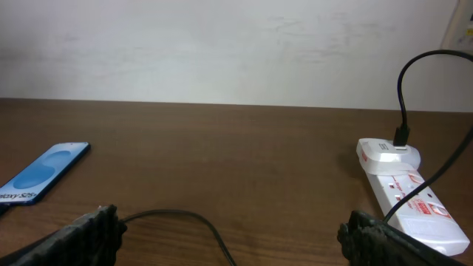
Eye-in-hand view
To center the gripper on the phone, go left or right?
Left
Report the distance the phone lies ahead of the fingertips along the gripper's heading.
Around 21.1cm
